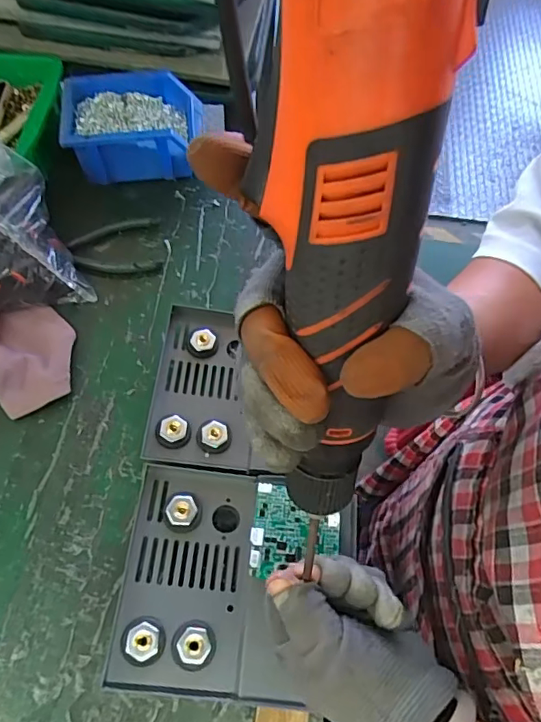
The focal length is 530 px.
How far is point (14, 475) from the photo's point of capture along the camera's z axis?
466 mm

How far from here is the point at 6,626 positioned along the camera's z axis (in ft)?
1.357

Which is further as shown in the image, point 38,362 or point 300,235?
point 38,362

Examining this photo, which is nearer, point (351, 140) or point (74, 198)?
point (351, 140)

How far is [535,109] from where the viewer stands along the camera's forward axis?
6.200 feet

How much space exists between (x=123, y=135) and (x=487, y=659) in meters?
0.550

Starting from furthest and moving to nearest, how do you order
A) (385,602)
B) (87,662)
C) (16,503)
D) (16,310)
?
(16,310) → (16,503) → (87,662) → (385,602)

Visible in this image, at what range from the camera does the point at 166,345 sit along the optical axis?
514 mm

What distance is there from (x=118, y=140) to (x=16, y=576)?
427 mm

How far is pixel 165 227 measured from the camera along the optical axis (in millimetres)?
594

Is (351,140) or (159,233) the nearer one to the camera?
(351,140)

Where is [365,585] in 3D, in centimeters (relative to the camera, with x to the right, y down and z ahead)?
(5.2, 12.3, 29.2)

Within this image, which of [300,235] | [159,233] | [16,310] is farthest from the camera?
[159,233]

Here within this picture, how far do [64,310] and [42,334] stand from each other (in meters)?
0.036

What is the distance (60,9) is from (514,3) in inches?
89.23

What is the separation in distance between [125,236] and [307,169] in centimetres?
48.0

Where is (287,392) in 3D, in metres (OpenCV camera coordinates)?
(0.005, 0.010, 0.173)

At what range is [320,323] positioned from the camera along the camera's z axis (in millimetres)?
167

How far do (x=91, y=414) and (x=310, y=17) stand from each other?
0.429 m

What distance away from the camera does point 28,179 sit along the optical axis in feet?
1.736

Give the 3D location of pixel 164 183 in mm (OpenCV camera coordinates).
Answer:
(-124, -207, 621)

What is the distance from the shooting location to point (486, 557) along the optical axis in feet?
0.839

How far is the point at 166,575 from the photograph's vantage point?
405mm
